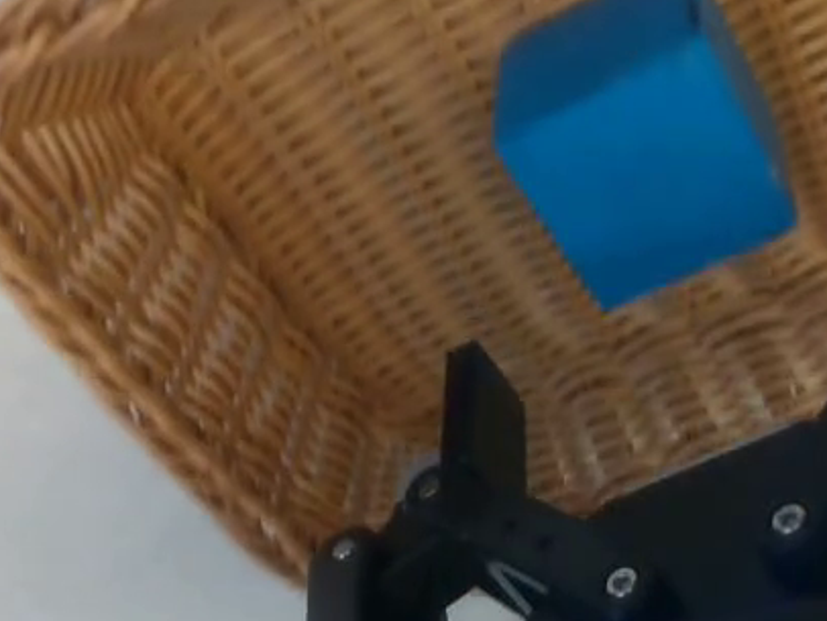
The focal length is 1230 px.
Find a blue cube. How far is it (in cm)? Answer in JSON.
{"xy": [638, 143], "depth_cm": 25.5}
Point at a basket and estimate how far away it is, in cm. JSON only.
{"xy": [206, 143], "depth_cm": 31.8}
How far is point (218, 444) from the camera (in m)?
0.328
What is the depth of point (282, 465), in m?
0.345
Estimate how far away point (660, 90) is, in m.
0.248
